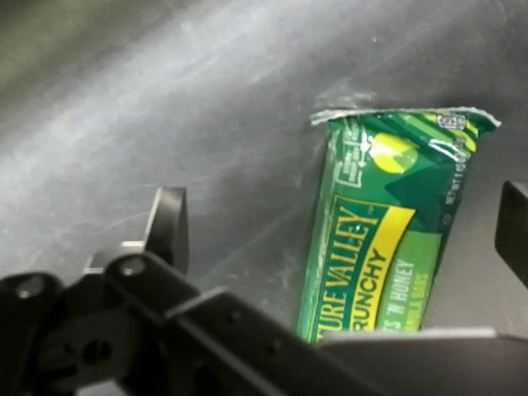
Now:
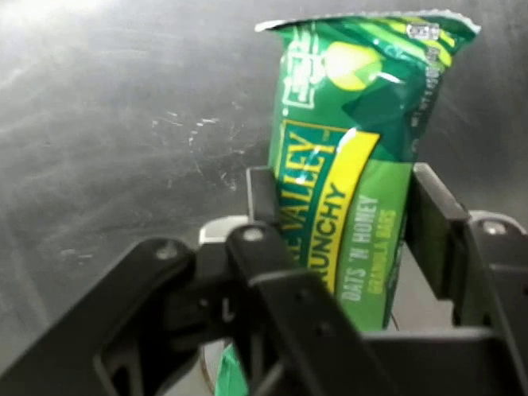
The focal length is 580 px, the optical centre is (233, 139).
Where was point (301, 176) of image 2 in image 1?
moved
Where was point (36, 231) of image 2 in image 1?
out of view
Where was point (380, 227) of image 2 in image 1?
moved
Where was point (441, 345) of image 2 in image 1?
on the gripper
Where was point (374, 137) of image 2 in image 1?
moved
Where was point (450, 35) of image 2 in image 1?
moved
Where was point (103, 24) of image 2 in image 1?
[111, 185]
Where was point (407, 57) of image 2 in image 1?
moved
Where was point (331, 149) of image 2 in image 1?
moved
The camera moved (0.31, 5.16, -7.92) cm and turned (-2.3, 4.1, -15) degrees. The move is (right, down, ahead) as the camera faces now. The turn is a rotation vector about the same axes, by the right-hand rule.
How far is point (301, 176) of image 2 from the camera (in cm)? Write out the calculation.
In image 1: it moved, so can't triangulate
Depth ≈ 15.4 cm
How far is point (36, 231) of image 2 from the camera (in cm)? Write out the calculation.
In image 1: out of view, so can't triangulate
Depth ≈ 32.0 cm
